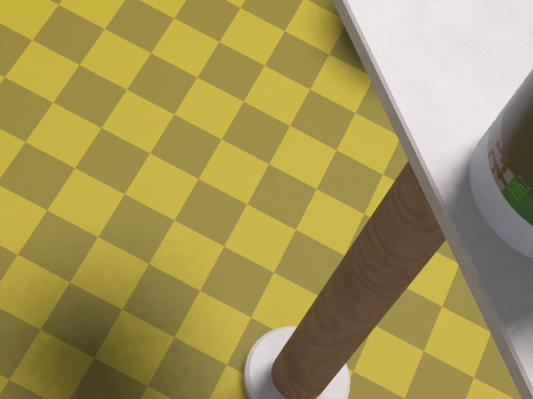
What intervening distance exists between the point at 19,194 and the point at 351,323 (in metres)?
0.215

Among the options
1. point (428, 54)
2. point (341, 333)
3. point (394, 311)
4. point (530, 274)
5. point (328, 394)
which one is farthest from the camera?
point (394, 311)

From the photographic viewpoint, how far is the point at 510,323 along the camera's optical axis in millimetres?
366

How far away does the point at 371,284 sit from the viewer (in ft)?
1.666

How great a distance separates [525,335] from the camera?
0.365 metres

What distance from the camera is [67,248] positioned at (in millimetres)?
648

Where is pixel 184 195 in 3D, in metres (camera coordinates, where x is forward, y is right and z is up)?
(0.680, -0.046, 0.002)

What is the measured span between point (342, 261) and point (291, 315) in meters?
0.140

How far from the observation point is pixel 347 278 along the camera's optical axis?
1.703 feet

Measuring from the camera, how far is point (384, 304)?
0.523m

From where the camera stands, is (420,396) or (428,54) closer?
(428,54)

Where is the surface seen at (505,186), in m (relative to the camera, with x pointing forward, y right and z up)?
(0.367, 0.072, 0.004)

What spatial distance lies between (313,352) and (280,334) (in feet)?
0.227

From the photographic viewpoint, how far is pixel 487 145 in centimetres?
37.8

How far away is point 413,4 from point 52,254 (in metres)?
0.295

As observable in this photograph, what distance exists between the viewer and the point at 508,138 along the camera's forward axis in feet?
1.186

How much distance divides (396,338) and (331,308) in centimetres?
13.7

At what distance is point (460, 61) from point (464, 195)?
5.3 cm

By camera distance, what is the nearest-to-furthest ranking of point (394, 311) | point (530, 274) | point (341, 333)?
point (530, 274) → point (341, 333) → point (394, 311)

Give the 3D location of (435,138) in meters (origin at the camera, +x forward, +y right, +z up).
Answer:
(0.393, 0.055, 0.020)

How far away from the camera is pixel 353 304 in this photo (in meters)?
0.527

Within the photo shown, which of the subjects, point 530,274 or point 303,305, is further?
point 303,305

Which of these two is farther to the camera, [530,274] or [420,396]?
[420,396]
